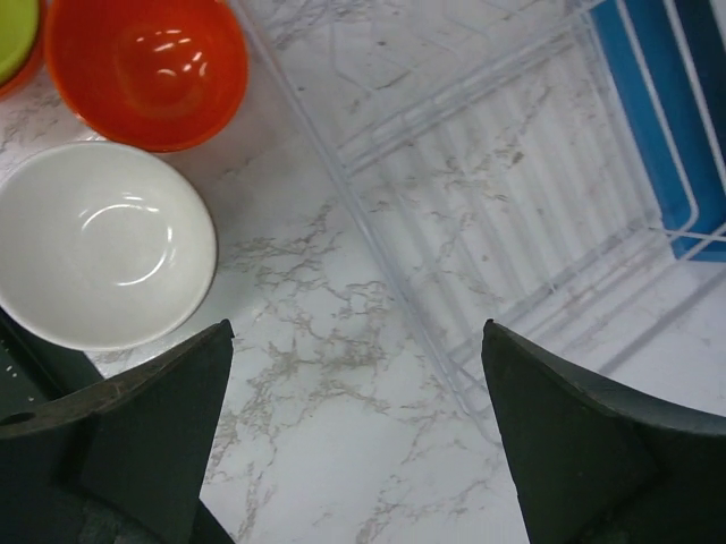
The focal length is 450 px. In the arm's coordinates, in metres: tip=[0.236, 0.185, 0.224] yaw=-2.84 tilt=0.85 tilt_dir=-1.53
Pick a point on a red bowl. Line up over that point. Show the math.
Red bowl: at (150, 70)
Where the gripper would land: (282, 286)
Error right in the image ≈ -0.088 m
Error up in the image ≈ 0.148 m
Image right, in the arm's axes = (cos(yaw), sin(yaw)) = (cos(-2.84), sin(-2.84)) = (-0.955, -0.297)
Image up, in the arm's axes = (-sin(yaw), cos(yaw)) = (0.297, -0.955)
Move = error right × image right + error up × image up = -0.088 × (-0.955, -0.297) + 0.148 × (0.297, -0.955) = (0.128, -0.115) m
Target = tip + move = (0.236, 0.185) + (0.128, -0.115) = (0.364, 0.070) m
Length of the move = √(0.128² + (-0.115)²) = 0.172 m
Lined up already (within 0.02 m)? 0.172 ≥ 0.02, so no
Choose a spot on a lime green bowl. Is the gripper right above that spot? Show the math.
Lime green bowl: at (18, 31)
Where the gripper would land: (282, 286)
Error right in the image ≈ -0.146 m
Error up in the image ≈ 0.147 m
Image right, in the arm's axes = (cos(yaw), sin(yaw)) = (cos(-2.84), sin(-2.84)) = (-0.955, -0.297)
Image up, in the arm's axes = (-sin(yaw), cos(yaw)) = (0.297, -0.955)
Move = error right × image right + error up × image up = -0.146 × (-0.955, -0.297) + 0.147 × (0.297, -0.955) = (0.183, -0.097) m
Target = tip + move = (0.236, 0.185) + (0.183, -0.097) = (0.419, 0.088) m
Length of the move = √(0.183² + (-0.097)²) = 0.207 m
Lined up (within 0.02 m)? 0.207 ≥ 0.02, so no
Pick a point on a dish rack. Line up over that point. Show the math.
Dish rack: at (472, 129)
Where the gripper would land: (282, 286)
Error right in the image ≈ 0.166 m
Error up in the image ≈ 0.132 m
Image right, in the arm's axes = (cos(yaw), sin(yaw)) = (cos(-2.84), sin(-2.84)) = (-0.955, -0.297)
Image up, in the arm's axes = (-sin(yaw), cos(yaw)) = (0.297, -0.955)
Move = error right × image right + error up × image up = 0.166 × (-0.955, -0.297) + 0.132 × (0.297, -0.955) = (-0.119, -0.175) m
Target = tip + move = (0.236, 0.185) + (-0.119, -0.175) = (0.117, 0.010) m
Length of the move = √((-0.119)² + (-0.175)²) = 0.212 m
Lined up already (within 0.02 m)? 0.212 ≥ 0.02, so no
